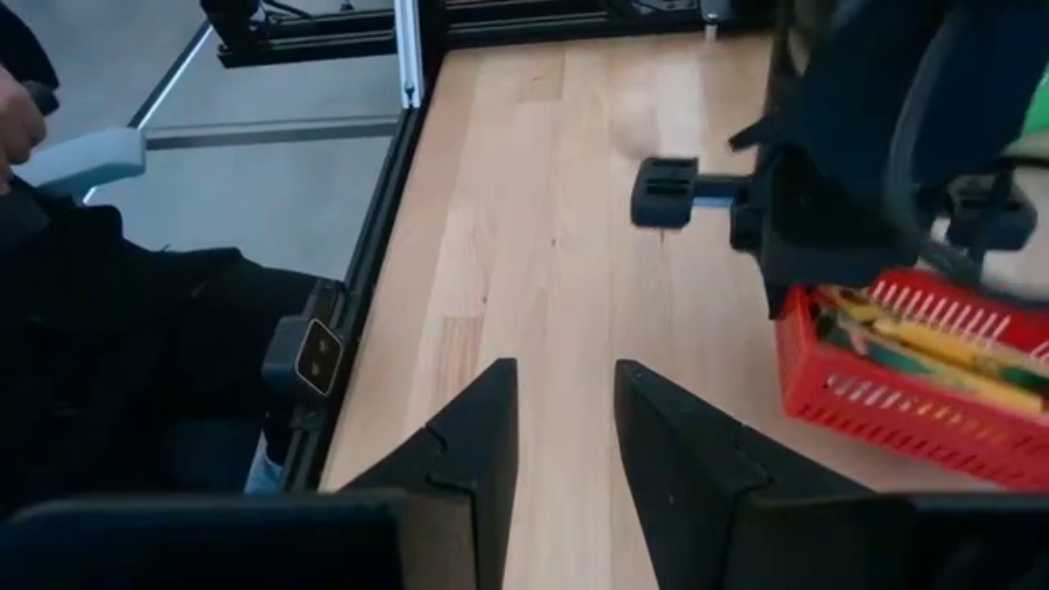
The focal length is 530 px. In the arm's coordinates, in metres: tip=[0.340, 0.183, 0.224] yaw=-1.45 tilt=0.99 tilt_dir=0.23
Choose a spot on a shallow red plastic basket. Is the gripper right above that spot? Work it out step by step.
Shallow red plastic basket: pixel (915, 418)
Where the gripper would land: (608, 569)
Error right in the picture ≈ 0.160 m
Error up in the picture ≈ 0.055 m
Picture right, in the arm's axes = (cos(yaw), sin(yaw)) = (cos(-1.45), sin(-1.45)) = (0.121, -0.993)
Picture up, in the arm's axes = (-sin(yaw), cos(yaw)) = (0.993, 0.121)
Move = error right · picture right + error up · picture up = 0.160 · (0.121, -0.993) + 0.055 · (0.993, 0.121) = (0.074, -0.152) m
Target = tip + move = (0.340, 0.183) + (0.074, -0.152) = (0.414, 0.031) m
Distance to move = √(0.074² + (-0.152)²) = 0.169 m
Lined up (within 0.02 m)? 0.169 ≥ 0.02, so no
